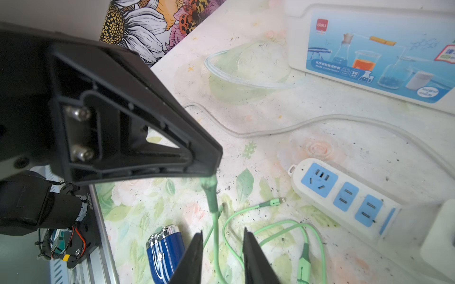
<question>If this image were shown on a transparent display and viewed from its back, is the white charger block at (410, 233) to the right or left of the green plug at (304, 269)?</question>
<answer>left</answer>
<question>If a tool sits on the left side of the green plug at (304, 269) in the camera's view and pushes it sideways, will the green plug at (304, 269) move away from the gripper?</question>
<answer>yes</answer>
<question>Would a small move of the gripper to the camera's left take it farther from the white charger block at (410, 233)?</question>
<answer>yes</answer>
